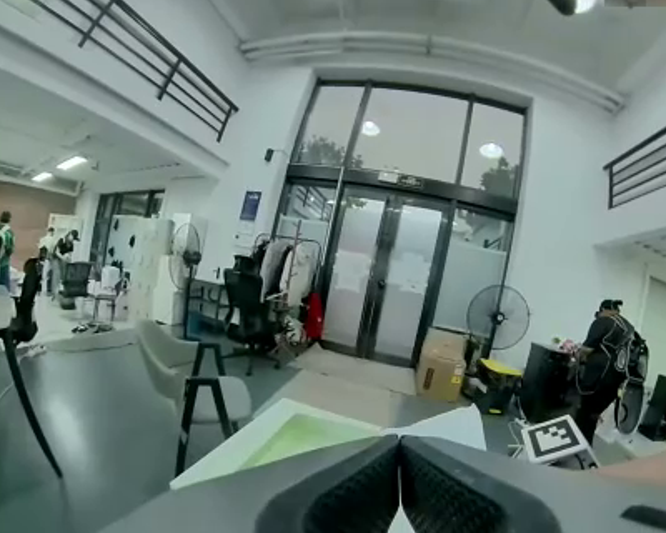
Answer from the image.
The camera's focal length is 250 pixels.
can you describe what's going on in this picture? it's a wide view of a bright indoor workspace with white walls, a dark floor and tall glass double doors. there are chairs, standing fans, a clothes rack and a cardboard box around the room. a few people are standing off to the left, and someone in dark clothes is over on the right.
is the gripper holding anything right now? nothing that i can see
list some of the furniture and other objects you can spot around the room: chairs, standing fans, clothes rack, cardboard box, glass doors, black and white square marker
From the point near x=278, y=435, how far is pixel x=398, y=204, in meters? No need to be exact. Use a full sentence. Taking depth into account, the point near x=278, y=435 and pixel x=398, y=204 are 3.5 metres apart.
